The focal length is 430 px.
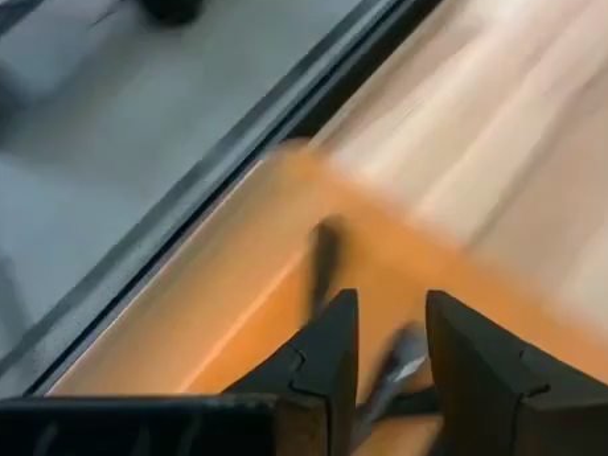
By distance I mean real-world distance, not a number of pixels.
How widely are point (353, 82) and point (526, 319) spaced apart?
197 mm

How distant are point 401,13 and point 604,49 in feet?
0.448

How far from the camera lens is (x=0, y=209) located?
2180mm

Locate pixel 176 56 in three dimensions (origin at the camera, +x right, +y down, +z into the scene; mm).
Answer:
(-606, -828, 2148)

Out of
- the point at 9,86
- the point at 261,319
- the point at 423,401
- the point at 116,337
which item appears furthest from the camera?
the point at 9,86

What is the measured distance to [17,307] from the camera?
1812 mm

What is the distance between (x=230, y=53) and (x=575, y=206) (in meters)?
1.993

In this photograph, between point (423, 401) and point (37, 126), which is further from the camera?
point (37, 126)

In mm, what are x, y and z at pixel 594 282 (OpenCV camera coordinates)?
(137, 26, 186)

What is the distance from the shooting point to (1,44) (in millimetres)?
2960

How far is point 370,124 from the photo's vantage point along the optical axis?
0.943ft

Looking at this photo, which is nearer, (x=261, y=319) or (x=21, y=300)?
(x=261, y=319)

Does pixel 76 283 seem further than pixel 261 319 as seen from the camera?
Yes

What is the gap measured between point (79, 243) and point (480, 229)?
188.8 centimetres

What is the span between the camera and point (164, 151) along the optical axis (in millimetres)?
1872

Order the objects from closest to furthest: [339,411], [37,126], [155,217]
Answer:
[339,411] < [155,217] < [37,126]

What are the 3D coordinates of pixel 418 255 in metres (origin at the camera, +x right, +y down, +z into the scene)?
(0.063, 0.015, 0.231)

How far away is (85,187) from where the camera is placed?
1.993 metres

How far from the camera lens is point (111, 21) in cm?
256.3

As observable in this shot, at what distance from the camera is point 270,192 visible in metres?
0.228

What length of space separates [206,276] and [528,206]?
0.577 ft

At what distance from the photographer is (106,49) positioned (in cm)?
245.1
